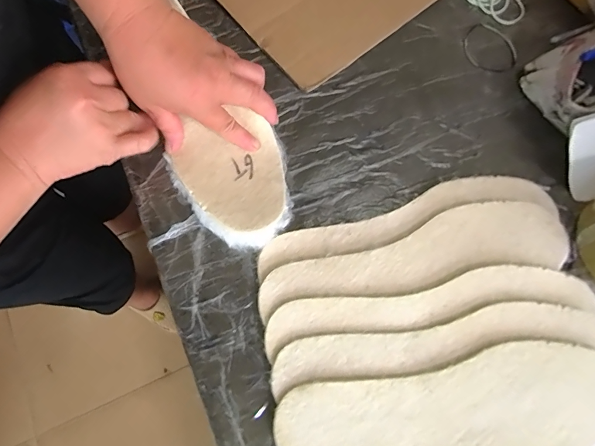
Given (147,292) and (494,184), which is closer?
(494,184)

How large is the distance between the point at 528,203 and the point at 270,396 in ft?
0.948

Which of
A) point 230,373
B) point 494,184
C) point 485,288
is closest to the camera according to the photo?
point 230,373

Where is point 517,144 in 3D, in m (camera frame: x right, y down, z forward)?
(0.219, -0.082, 0.420)

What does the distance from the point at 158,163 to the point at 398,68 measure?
0.275 metres

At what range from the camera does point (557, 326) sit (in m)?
0.355

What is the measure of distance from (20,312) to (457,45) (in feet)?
3.849

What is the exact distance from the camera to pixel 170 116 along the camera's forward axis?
317 millimetres

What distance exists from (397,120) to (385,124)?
13mm

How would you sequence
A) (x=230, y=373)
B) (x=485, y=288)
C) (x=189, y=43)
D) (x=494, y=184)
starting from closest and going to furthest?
(x=189, y=43) → (x=230, y=373) → (x=485, y=288) → (x=494, y=184)

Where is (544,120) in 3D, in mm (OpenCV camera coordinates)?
(251, -109, 430)

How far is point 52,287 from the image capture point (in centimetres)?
51.8

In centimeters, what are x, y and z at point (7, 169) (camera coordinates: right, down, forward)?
(-21.0, -3.8, 25.1)

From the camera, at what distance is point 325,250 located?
0.354 m

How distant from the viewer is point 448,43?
44.0cm

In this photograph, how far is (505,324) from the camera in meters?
0.350

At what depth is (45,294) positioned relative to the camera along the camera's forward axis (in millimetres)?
526

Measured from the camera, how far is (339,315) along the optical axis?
33.5 cm

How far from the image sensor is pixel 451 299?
35.1cm

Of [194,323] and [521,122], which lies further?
[521,122]

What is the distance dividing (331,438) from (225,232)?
0.177 m

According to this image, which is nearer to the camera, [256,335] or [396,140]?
[256,335]

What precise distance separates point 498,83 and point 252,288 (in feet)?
1.118
